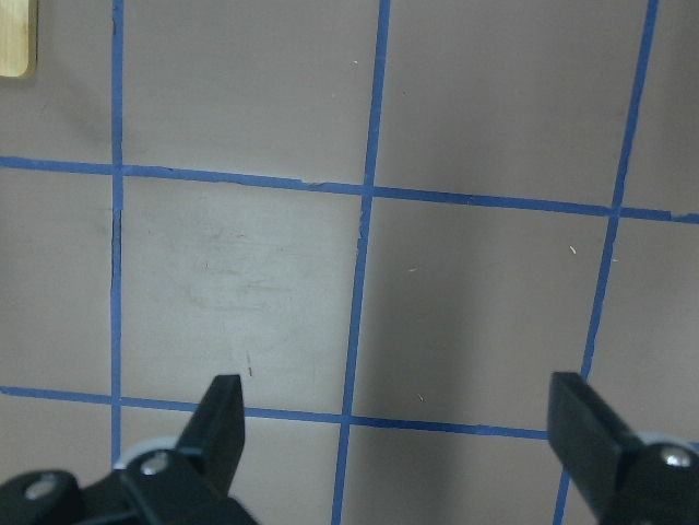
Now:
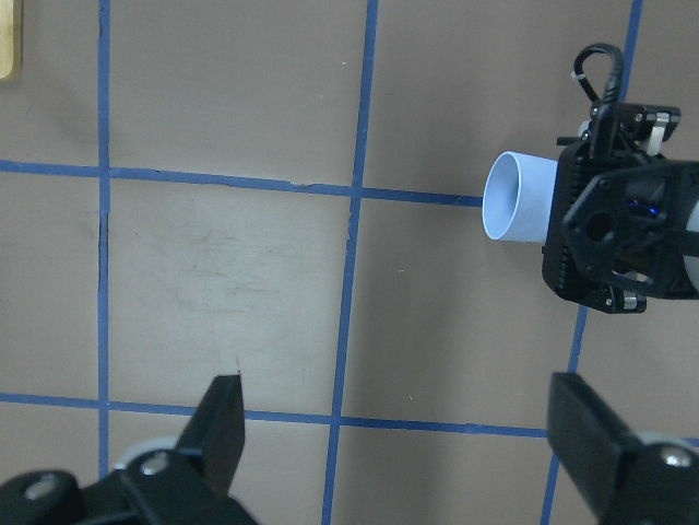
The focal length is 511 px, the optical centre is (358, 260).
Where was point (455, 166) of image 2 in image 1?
[468, 165]
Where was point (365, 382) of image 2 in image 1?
[375, 381]
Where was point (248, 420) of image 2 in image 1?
[259, 418]
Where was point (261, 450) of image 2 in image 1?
[271, 448]
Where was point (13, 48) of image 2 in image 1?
[29, 47]
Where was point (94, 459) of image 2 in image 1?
[107, 456]
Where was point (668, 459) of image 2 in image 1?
on the gripper
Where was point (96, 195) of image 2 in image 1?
[109, 192]
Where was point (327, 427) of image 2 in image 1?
[337, 426]
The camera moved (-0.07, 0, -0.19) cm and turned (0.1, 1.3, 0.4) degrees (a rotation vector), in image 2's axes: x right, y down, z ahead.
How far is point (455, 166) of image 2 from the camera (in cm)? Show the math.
Match in image 1: (468, 165)
Lens distortion: small
Without the rotation = (468, 165) rotated by (-0.1, -1.3, -0.4) degrees = (455, 166)
Parallax in x = 455 - 455 = 0 px, too small to triangulate
Depth ≈ 49.0 cm
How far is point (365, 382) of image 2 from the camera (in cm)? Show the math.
Match in image 1: (375, 381)
Lens distortion: small
Without the rotation = (375, 381) rotated by (-0.1, -1.3, -0.4) degrees = (364, 382)
Parallax in x = 364 - 365 = -1 px, too small to triangulate
Depth ≈ 52.6 cm
